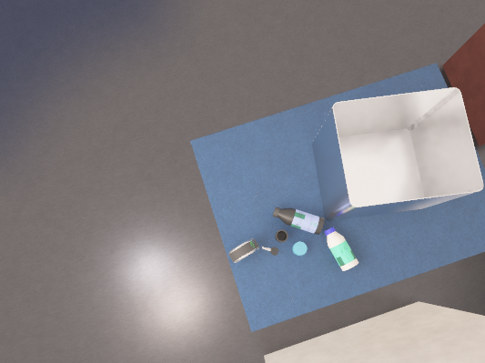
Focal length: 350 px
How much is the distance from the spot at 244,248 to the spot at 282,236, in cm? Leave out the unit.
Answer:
14
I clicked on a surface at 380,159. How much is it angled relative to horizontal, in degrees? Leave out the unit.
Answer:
0
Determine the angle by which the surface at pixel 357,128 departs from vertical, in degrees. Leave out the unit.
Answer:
0
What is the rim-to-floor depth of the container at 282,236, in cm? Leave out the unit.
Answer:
3
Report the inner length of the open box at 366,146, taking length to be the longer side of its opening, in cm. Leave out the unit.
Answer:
31
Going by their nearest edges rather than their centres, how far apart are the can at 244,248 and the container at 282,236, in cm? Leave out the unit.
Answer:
5
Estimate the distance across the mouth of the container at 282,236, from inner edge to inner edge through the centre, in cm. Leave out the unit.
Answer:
3
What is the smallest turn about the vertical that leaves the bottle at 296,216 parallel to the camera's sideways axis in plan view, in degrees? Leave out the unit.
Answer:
18
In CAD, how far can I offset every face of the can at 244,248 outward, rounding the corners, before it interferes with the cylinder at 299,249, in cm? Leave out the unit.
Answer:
10
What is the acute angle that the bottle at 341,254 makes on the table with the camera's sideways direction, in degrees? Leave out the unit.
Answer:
61
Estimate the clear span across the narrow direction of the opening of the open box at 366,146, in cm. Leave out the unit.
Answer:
25
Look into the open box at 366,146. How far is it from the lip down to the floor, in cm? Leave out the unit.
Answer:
26
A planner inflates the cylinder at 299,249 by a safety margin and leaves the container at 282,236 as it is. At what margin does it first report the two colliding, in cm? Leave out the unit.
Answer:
3
